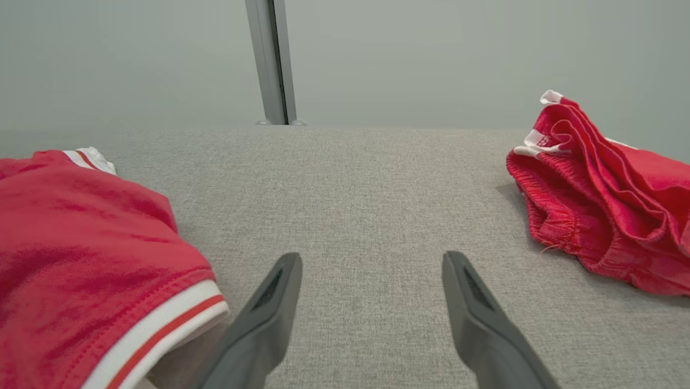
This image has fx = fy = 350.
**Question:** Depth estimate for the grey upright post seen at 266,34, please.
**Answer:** About 26.5 in.

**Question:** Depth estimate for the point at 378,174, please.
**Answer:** About 11.5 in.

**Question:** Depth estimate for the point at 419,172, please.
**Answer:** About 11.7 in.

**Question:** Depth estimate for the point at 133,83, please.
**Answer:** About 28.6 in.

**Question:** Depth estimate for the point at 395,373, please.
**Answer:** About 5.7 in.

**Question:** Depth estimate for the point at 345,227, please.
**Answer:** About 9.0 in.

